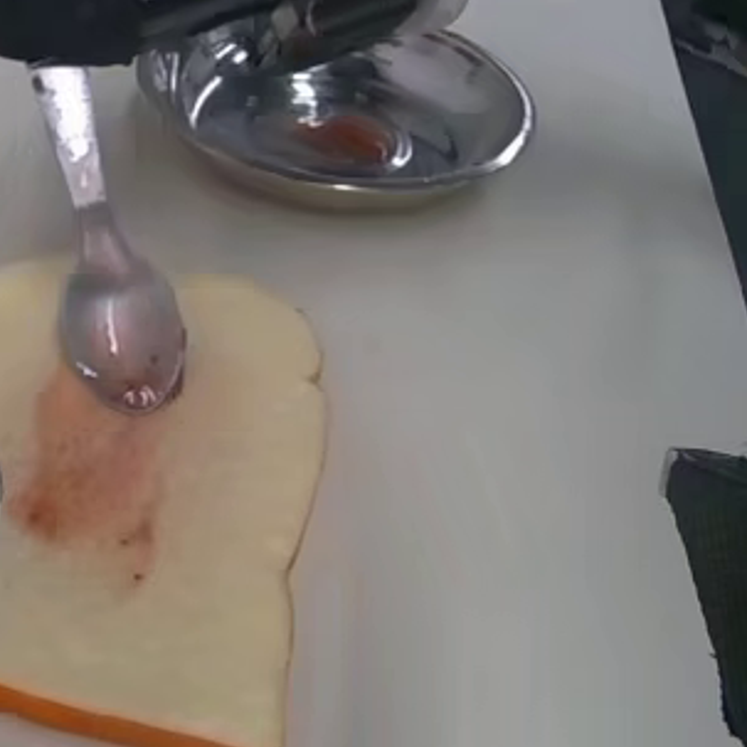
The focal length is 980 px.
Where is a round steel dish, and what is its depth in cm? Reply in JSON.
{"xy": [388, 126], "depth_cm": 35.6}
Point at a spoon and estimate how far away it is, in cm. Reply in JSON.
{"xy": [119, 324], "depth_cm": 21.6}
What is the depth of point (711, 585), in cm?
9.0
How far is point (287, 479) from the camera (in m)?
0.217
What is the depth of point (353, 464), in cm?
24.0
